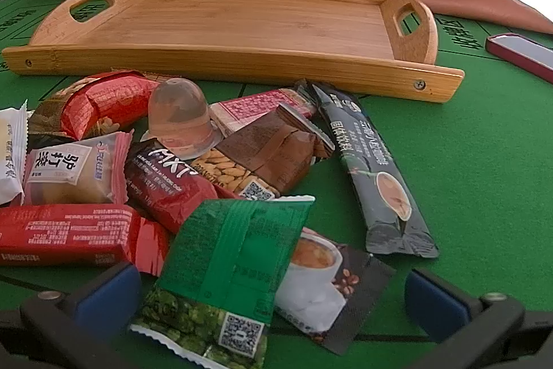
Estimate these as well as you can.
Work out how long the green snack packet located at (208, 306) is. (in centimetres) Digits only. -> 6.2
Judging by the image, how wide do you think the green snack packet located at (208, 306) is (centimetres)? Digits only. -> 4.0
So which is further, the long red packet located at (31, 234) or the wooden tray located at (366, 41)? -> wooden tray
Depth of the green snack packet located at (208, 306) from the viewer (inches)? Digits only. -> 5.4
